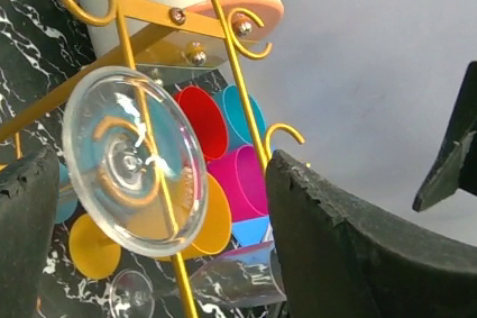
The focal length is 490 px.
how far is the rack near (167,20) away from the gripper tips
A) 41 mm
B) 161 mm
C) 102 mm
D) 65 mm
C
